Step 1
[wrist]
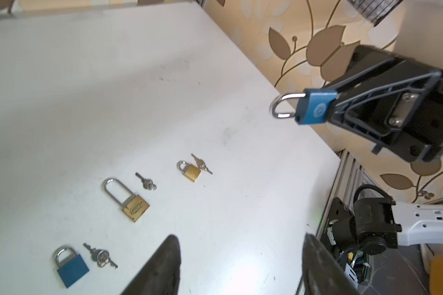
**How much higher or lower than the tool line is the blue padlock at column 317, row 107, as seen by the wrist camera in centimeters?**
up by 3.5 cm

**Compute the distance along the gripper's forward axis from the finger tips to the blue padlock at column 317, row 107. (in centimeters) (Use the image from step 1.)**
7.2 cm

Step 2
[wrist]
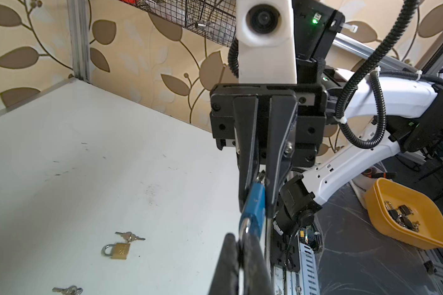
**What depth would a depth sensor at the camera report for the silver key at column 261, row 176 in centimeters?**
12.8 cm

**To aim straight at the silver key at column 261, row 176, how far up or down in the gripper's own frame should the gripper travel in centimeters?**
up by 0.5 cm

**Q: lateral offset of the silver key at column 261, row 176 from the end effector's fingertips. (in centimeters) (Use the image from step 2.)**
right by 1.3 cm

